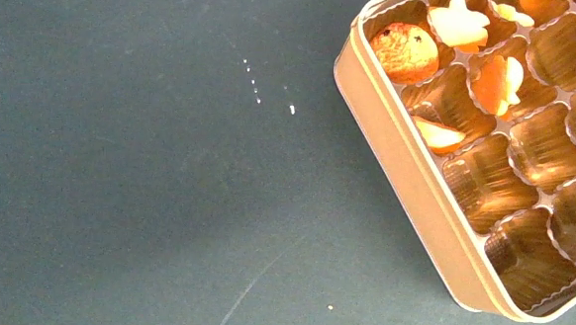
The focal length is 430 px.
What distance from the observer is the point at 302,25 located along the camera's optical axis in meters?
0.274

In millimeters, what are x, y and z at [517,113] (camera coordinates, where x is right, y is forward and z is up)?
(140, 250, 30)

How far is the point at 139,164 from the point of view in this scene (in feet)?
0.802

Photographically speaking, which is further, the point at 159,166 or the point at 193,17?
the point at 193,17

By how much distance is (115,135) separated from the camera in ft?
0.810

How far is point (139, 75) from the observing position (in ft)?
0.839

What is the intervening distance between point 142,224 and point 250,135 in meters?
0.076

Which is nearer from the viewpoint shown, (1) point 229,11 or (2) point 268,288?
(2) point 268,288

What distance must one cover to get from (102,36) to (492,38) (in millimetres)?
228

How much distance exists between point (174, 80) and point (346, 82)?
0.100m

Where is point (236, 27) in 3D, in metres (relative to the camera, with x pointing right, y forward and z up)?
(-0.031, 0.268, 0.084)

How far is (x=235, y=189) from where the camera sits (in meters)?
0.246

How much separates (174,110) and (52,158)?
6.8 centimetres

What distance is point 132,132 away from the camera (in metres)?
0.248

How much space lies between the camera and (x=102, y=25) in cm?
26.0

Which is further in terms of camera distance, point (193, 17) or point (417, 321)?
point (193, 17)

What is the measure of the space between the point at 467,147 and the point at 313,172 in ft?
0.287

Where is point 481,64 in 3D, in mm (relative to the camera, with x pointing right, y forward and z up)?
(110, 235, 56)

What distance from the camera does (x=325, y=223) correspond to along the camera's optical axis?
9.72 inches

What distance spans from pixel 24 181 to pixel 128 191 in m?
0.052

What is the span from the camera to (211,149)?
0.821 ft
